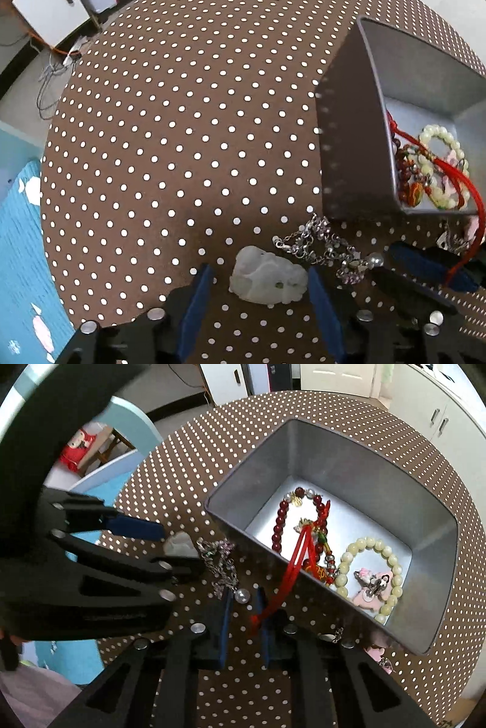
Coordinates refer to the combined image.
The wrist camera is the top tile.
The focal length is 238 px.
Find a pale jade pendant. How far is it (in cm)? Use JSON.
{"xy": [267, 280], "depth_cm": 13.5}
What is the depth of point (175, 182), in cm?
14.4
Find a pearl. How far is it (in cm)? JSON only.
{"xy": [375, 260], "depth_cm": 14.5}
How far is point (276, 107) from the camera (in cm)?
15.4
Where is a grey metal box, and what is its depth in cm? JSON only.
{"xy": [352, 162], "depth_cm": 10.8}
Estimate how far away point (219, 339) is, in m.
0.139
